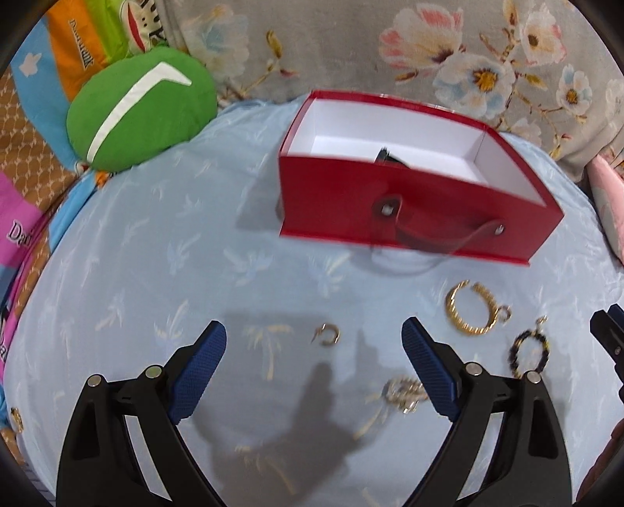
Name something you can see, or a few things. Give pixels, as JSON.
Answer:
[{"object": "small gold ring", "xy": [327, 335]}]

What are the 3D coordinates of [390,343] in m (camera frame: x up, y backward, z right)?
(-0.072, -0.176, 0.063)

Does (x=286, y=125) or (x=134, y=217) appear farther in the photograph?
(x=286, y=125)

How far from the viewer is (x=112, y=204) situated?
291 millimetres

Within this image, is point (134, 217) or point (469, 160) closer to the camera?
point (134, 217)

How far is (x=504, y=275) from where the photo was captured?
21.3 cm

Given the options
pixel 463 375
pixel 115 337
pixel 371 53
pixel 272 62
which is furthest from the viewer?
pixel 272 62

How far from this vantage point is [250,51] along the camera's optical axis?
14.45 inches

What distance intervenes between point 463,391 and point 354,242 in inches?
7.46

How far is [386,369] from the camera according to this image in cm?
16.3

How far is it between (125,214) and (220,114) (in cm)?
35.6

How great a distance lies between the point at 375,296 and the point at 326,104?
1.034 feet

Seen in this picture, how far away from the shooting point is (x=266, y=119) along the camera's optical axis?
15.47 inches

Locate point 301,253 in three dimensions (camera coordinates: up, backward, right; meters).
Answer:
(0.000, -0.232, -0.010)

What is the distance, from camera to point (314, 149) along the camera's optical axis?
360mm

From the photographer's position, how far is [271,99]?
19.01 inches

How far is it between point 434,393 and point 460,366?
1.4 cm

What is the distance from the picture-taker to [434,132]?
343 mm
